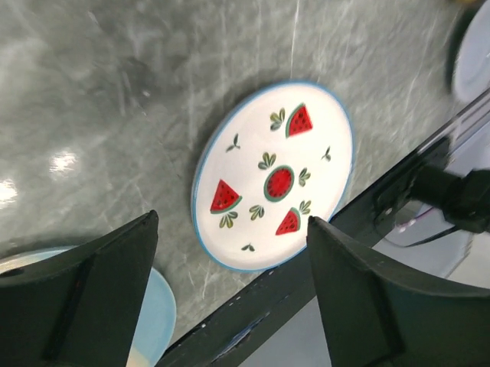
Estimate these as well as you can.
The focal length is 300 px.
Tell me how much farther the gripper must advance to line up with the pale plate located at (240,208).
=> about 95 mm
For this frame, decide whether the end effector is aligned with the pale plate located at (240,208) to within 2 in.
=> no
